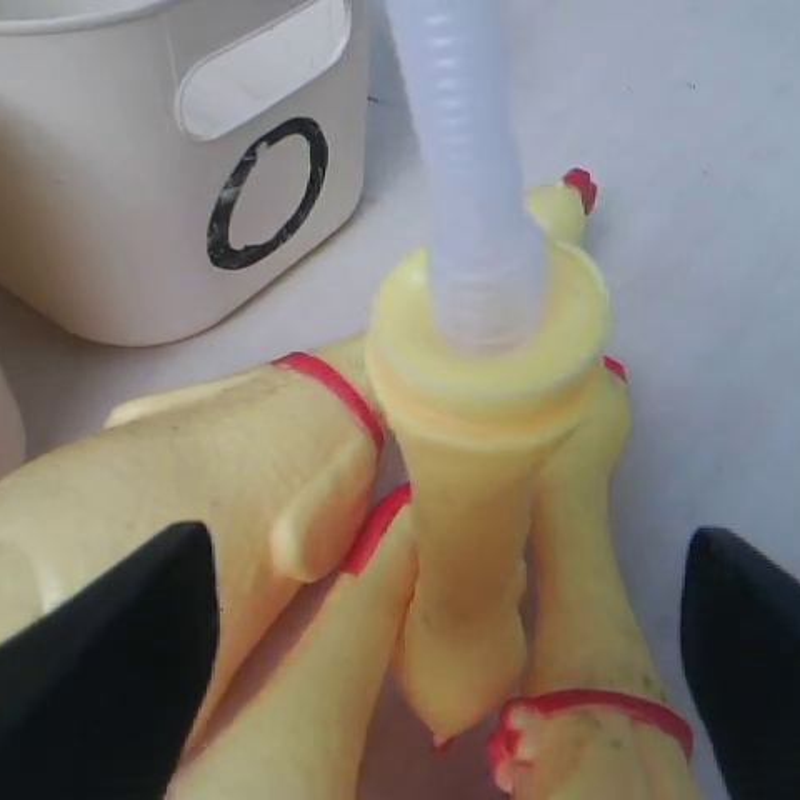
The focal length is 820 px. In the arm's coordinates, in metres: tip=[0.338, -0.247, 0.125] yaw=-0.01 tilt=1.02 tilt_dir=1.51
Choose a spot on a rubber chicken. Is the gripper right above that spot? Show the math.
Rubber chicken: at (592, 732)
Spot straight below the gripper: (400, 788)
Gap right in the image ≈ 0.038 m
Gap up in the image ≈ -0.002 m
Image right, in the arm's axes = (cos(yaw), sin(yaw)) = (cos(-0.01), sin(-0.01)) = (1.000, -0.010)
Image up, in the arm's axes = (-sin(yaw), cos(yaw)) = (0.010, 1.000)
Move = gap right × image right + gap up × image up = 0.038 × (1.000, -0.010) + (-0.002) × (0.010, 1.000) = (0.038, -0.002) m
Target = tip + move = (0.338, -0.247) + (0.038, -0.002) = (0.376, -0.249) m
Distance to move = √(0.038² + (-0.002)²) = 0.038 m
Lined up (within 0.02 m)? 0.038 ≥ 0.02, so no
